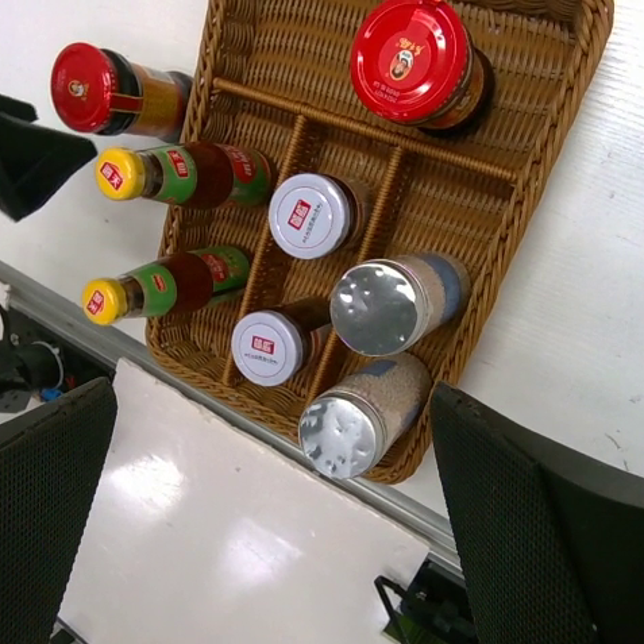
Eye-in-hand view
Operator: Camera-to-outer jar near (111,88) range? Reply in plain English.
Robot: It's roughly 400 mm from the lens.
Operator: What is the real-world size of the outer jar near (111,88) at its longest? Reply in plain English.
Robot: Roughly 111 mm.
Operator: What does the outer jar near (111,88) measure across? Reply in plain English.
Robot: I'd say 60 mm.
